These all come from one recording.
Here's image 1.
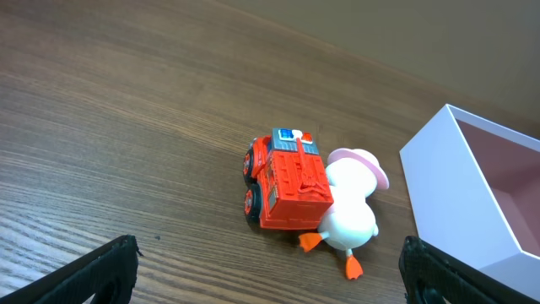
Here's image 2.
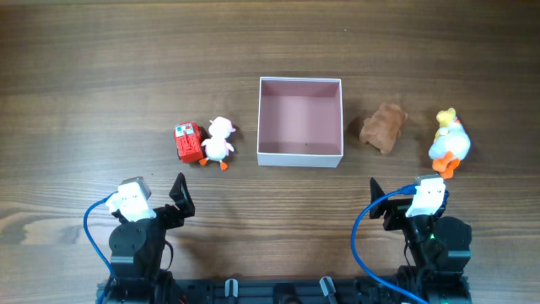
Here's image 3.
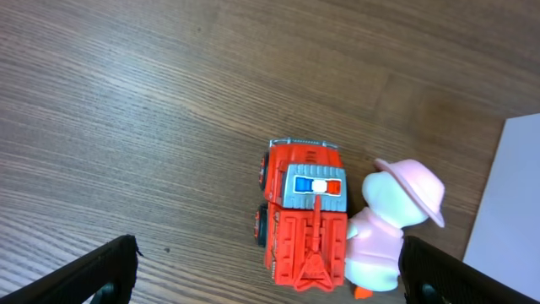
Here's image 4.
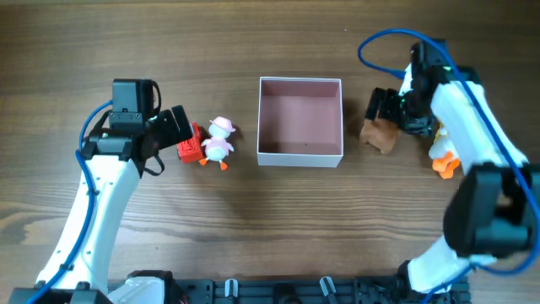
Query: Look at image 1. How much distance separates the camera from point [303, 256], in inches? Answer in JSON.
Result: {"answer_in": 9.6}
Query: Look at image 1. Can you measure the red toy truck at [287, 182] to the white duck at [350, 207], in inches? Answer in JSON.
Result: {"answer_in": 2.7}
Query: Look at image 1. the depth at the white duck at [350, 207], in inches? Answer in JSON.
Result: {"answer_in": 9.3}
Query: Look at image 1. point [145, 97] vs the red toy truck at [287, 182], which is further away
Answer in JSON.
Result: {"answer": "point [145, 97]"}
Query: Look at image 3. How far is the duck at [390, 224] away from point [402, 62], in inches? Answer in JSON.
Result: {"answer_in": 5.9}
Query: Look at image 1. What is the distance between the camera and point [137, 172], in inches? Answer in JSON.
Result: {"answer_in": 9.7}
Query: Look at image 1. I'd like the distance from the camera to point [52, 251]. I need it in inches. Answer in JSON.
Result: {"answer_in": 7.4}
